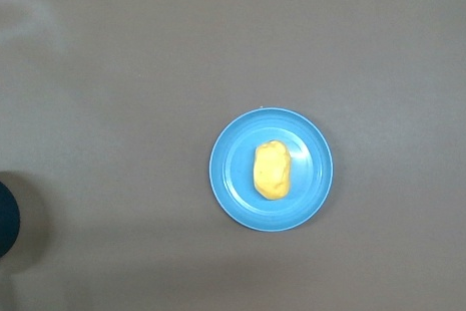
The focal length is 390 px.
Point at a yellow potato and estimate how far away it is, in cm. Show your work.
Location: (272, 164)
Edges: (272, 140), (272, 199)
Size in the image = 199 - 140 = 59 px
True size: about 8.9 cm
Distance = focal length * true size / size in the image = 390 * 8.9 / 59 = 58.8 cm
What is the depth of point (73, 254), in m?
0.662
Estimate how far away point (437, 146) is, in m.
0.632
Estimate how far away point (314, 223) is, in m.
0.644
